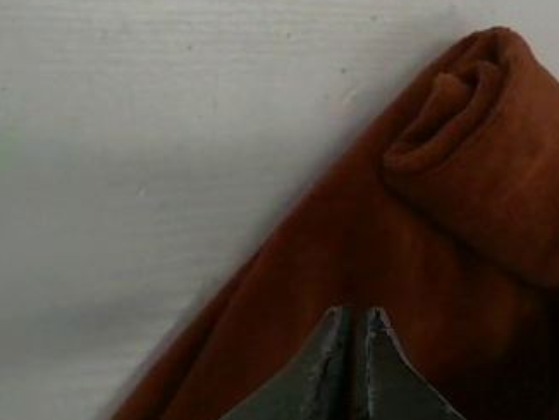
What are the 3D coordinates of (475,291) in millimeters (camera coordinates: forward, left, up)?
(229, -69, -29)

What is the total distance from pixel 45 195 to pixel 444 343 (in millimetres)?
136

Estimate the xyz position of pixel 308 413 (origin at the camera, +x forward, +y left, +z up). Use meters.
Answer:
(0.087, -0.004, -0.026)

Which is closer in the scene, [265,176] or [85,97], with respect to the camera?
[85,97]

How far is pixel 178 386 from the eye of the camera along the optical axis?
0.21 meters

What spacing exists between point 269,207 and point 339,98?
0.04 m

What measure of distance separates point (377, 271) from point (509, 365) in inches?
2.56

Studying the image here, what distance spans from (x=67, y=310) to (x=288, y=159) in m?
0.08

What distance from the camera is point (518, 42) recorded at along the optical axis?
0.672ft

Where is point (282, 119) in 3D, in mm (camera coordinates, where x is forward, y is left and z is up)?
(216, -2, 29)

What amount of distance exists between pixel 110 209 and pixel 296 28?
0.08 meters

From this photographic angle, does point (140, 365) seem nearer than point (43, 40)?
No

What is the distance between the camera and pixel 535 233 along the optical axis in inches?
8.27

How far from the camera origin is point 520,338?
234mm

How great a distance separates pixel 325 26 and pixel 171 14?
0.158 ft

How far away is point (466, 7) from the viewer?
232mm

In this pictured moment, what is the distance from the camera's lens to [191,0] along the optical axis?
202 millimetres

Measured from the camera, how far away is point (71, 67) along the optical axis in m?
0.20

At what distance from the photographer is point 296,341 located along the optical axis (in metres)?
0.21

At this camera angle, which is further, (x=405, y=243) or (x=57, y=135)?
(x=405, y=243)

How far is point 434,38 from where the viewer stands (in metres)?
0.23
